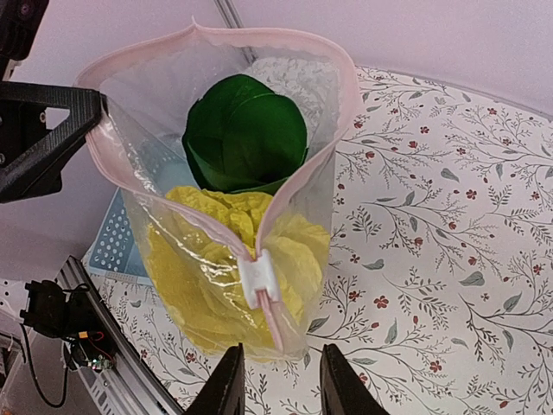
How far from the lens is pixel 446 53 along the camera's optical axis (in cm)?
44.5

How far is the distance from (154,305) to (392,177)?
42.7cm

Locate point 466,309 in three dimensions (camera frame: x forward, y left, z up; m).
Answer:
(0.285, -0.224, -0.123)

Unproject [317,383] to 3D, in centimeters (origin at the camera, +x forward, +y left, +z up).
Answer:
(30.2, -4.7, -20.9)

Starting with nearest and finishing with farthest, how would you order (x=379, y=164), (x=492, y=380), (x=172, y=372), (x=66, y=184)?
(x=492, y=380) → (x=172, y=372) → (x=379, y=164) → (x=66, y=184)

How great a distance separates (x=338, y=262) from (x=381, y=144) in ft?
0.691

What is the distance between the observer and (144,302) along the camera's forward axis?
44.7 cm

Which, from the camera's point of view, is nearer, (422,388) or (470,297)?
(422,388)

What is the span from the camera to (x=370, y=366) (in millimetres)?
294

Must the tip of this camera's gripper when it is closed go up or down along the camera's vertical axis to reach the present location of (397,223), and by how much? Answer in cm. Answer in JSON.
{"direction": "up", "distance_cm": 2.8}

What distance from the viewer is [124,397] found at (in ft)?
1.177

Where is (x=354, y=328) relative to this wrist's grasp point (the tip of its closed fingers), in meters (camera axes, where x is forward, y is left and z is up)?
(0.231, -0.091, -0.095)

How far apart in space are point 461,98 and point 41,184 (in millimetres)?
600

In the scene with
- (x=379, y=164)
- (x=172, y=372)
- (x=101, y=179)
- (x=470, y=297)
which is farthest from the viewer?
(x=101, y=179)

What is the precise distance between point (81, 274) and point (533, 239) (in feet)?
2.709

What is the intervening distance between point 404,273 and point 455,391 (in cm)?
16.1

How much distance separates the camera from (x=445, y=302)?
0.983ft

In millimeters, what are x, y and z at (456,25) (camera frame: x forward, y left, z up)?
(386, -317, 318)

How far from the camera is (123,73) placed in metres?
0.138

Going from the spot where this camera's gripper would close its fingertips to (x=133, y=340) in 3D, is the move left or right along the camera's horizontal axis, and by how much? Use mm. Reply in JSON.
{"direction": "left", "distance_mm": 239}

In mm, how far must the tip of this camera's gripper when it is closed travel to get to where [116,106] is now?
124

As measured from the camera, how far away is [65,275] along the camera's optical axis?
0.560 meters

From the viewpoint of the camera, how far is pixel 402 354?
28.8 cm

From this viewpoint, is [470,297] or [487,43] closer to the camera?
[470,297]

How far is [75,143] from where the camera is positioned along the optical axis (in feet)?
0.384

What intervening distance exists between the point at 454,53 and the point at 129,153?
57.1cm

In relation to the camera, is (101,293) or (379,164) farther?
(101,293)
